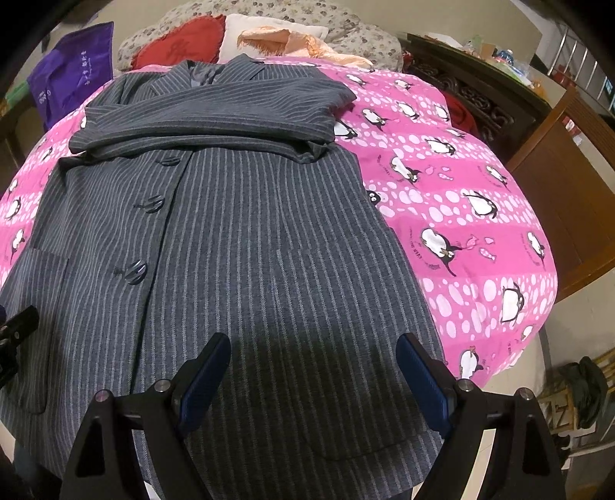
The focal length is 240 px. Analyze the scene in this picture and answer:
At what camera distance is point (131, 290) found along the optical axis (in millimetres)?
135

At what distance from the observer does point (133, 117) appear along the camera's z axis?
22.9 cm

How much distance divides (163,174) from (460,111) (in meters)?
0.79

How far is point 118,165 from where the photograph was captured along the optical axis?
0.19 meters

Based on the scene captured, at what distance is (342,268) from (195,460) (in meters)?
0.17

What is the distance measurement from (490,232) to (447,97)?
0.59m

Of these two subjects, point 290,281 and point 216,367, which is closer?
point 216,367

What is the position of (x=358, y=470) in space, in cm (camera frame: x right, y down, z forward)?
(2.9, 11.8, 10.3)

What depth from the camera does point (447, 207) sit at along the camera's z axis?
261mm

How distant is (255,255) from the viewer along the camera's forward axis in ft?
0.57

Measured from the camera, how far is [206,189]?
0.20m

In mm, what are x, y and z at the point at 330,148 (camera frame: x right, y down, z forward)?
(25, -147, 253)

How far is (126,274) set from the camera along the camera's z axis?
0.14 m

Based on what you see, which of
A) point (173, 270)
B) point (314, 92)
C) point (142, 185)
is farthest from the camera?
point (314, 92)

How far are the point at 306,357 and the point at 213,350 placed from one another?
2.52 inches

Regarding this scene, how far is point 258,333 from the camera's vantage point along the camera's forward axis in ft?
0.48

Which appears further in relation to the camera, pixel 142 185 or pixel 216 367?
pixel 142 185

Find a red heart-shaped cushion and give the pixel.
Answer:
(180, 42)
